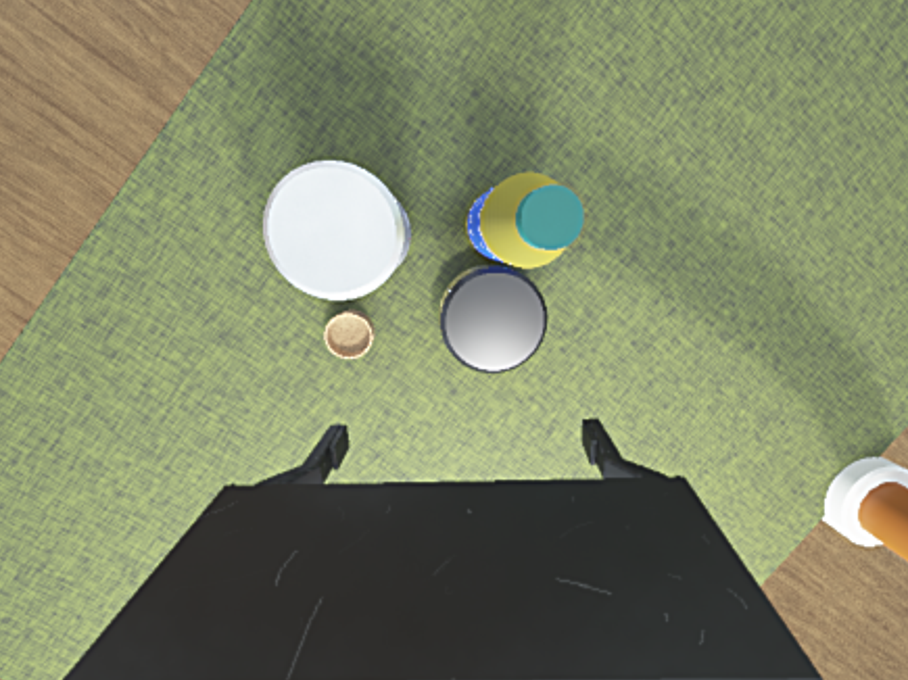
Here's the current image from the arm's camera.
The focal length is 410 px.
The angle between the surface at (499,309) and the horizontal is 0°.
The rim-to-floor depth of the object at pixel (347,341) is 14 mm.
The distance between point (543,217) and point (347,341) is 211 mm.
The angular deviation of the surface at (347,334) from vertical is 89°.
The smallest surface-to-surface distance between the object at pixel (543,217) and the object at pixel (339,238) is 44 mm.
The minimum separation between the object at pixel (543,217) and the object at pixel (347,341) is 104 mm.
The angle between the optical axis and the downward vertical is 15°.
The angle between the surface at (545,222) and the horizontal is 0°.
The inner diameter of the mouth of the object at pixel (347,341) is 34 mm.
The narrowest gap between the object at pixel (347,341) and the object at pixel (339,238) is 26 mm.
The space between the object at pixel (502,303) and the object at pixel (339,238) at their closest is 42 mm.
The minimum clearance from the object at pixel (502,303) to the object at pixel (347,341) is 54 mm.
